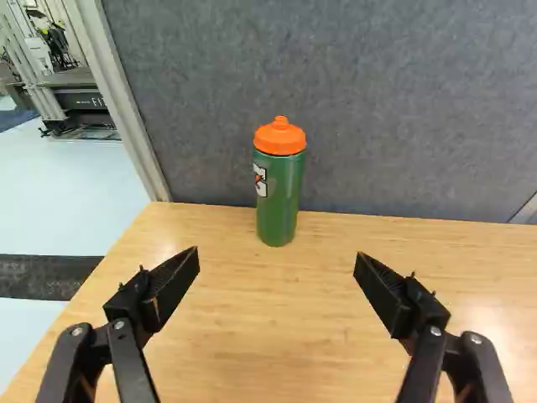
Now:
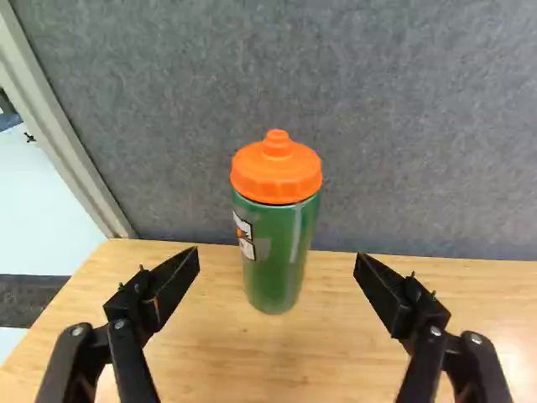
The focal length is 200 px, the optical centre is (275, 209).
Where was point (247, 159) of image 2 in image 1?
[263, 132]
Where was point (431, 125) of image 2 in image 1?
[381, 116]
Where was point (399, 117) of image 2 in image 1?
[360, 110]
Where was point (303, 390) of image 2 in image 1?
[295, 284]
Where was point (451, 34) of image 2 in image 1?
[387, 58]
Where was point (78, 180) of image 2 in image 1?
[138, 155]
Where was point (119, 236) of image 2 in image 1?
[160, 199]
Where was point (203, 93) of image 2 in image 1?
[232, 94]
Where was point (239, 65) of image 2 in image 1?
[256, 77]
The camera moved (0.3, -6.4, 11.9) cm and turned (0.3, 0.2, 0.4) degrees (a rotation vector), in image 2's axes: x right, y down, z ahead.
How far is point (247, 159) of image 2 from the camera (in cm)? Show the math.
Same point in image 1: (263, 132)
Lens distortion: small
With the camera's turn undone = (263, 132) rotated by (-0.3, -0.2, -0.4) degrees = (262, 133)
Shift in y = 133 - 159 = -26 px
Pixels from centre = 133 - 209 = -76 px
Depth = (focal length × move down - pixels from centre × move ahead) / shift = (200 × (-6.4) - (-76) × 11.9) / (-26) = (-1280 - (-904.4)) / (-26) = -375.6 / (-26) = 14.4 cm
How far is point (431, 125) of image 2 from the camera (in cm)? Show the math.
Same point in image 1: (381, 116)
Lens distortion: small
With the camera's turn undone = (381, 116) rotated by (-0.3, -0.2, -0.4) degrees = (379, 117)
Shift in x = 379 - 431 = -52 px
Pixels from centre = 379 - 275 = 104 px
Depth = (focal length × move right - pixels from centre × move ahead) / shift = (200 × 0.3 - 104 × 11.9) / (-52) = (60 - 1237.6) / (-52) = -1177.6 / (-52) = 22.6 cm
